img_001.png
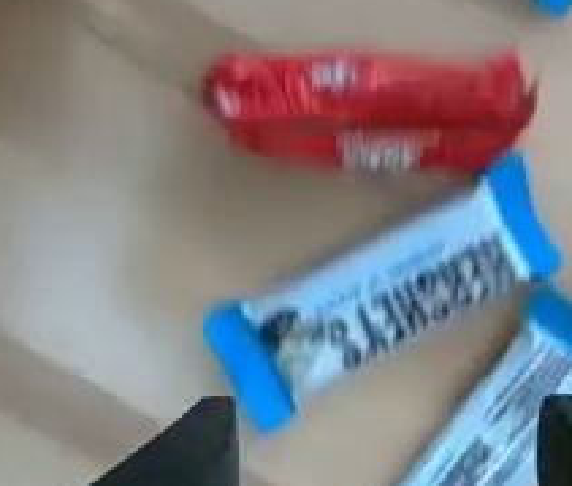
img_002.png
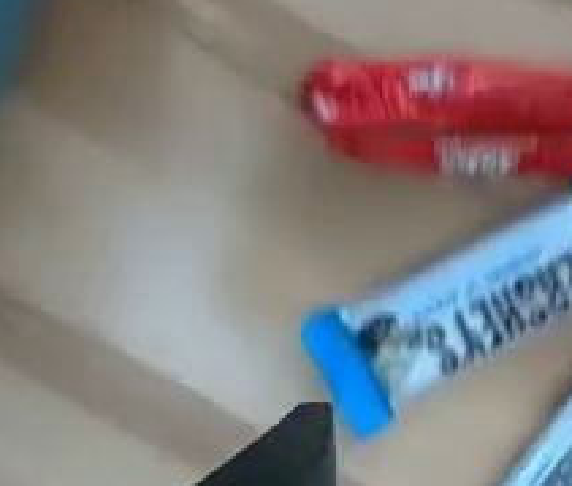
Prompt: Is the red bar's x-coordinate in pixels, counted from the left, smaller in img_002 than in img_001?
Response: no

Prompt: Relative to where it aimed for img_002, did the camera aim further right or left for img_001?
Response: right

